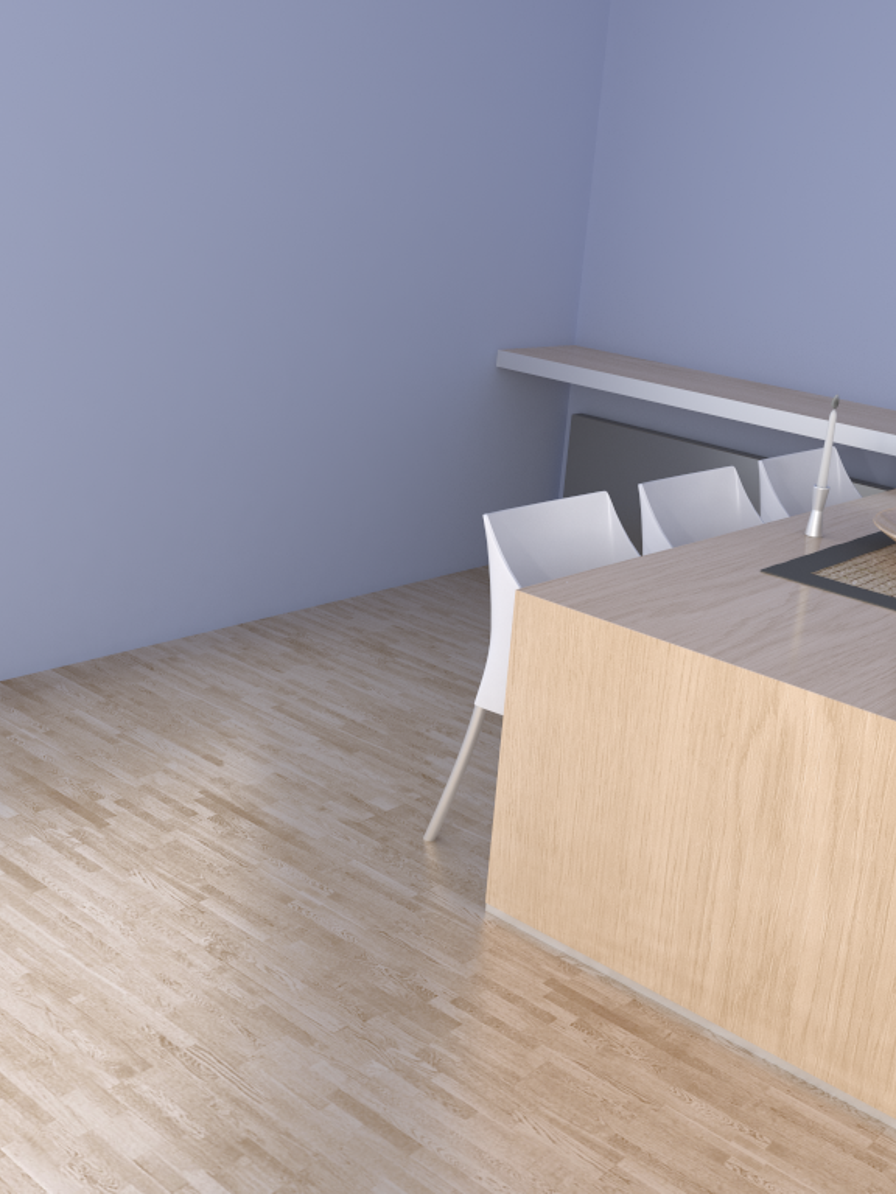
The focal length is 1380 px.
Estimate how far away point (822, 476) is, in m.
3.30
